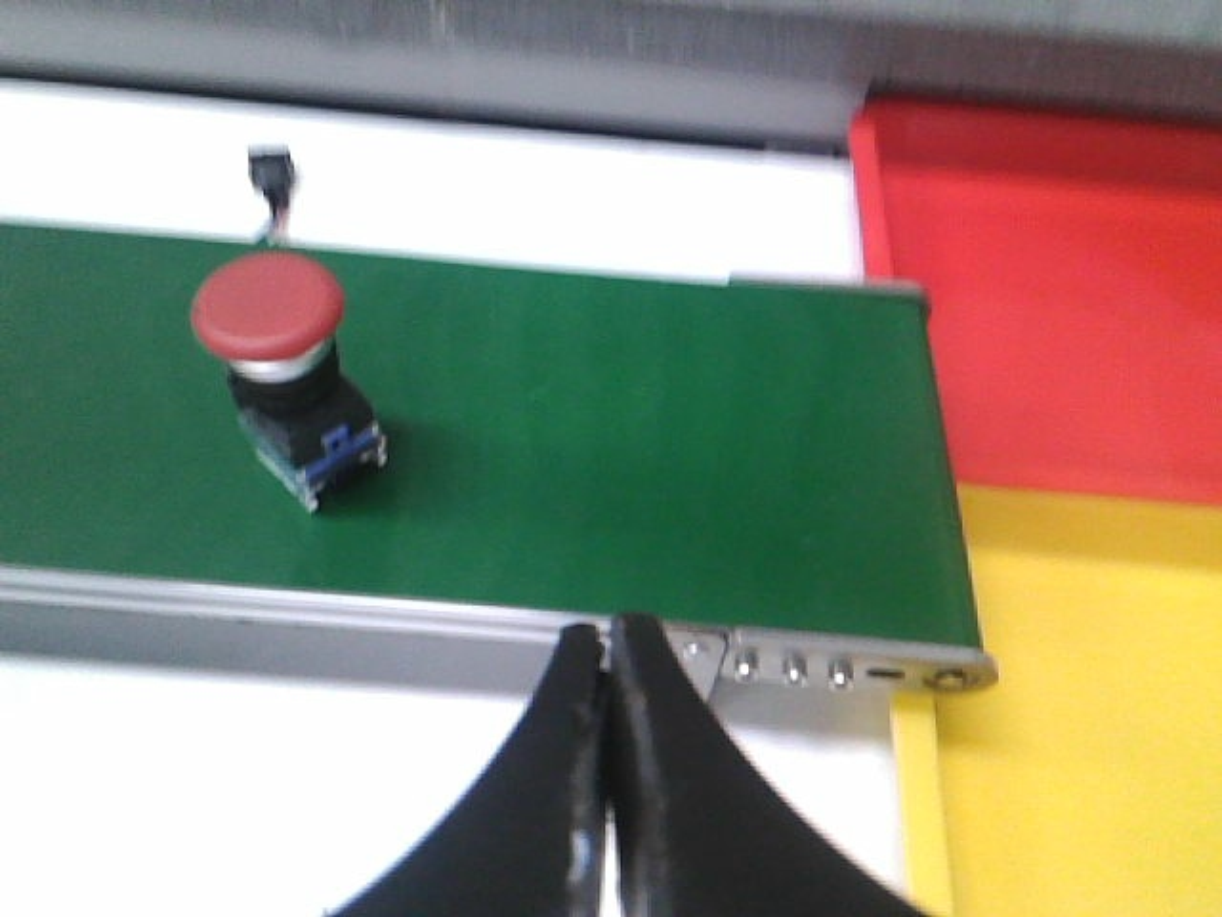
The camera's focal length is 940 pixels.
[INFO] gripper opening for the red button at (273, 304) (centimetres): 4
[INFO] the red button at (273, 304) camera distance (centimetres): 25
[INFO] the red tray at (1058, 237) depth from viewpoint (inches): 19
